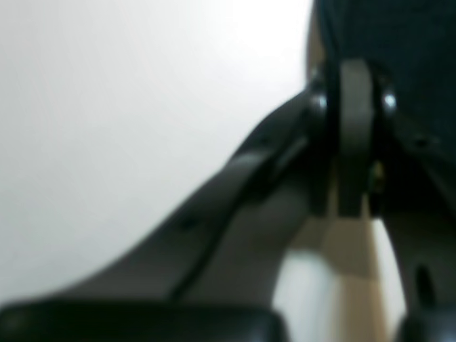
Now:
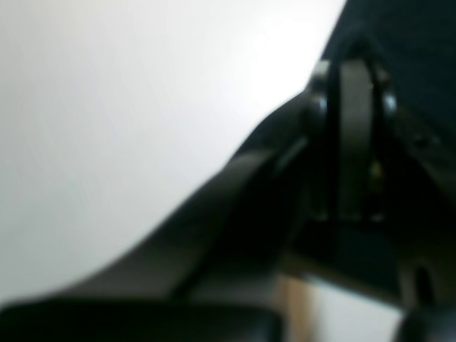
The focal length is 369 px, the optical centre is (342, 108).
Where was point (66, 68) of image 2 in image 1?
out of view
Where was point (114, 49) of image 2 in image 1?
out of view
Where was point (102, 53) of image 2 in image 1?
out of view
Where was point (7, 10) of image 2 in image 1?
out of view
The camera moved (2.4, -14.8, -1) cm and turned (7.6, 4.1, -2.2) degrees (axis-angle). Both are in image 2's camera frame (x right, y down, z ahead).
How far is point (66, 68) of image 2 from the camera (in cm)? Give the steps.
Match in image 1: out of view, so can't triangulate
Depth by eye ≈ 15.8 cm
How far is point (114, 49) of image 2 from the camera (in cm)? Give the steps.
Match in image 1: out of view, so can't triangulate
Depth by eye ≈ 16.6 cm
